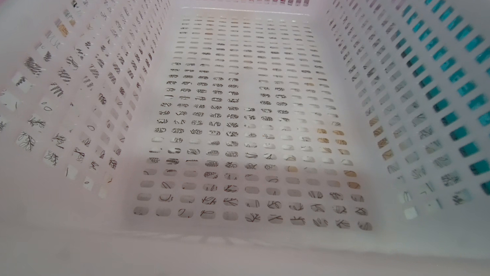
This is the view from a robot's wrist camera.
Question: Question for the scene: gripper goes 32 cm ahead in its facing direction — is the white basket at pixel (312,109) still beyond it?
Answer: no

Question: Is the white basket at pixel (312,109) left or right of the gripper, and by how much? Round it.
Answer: 4 in right

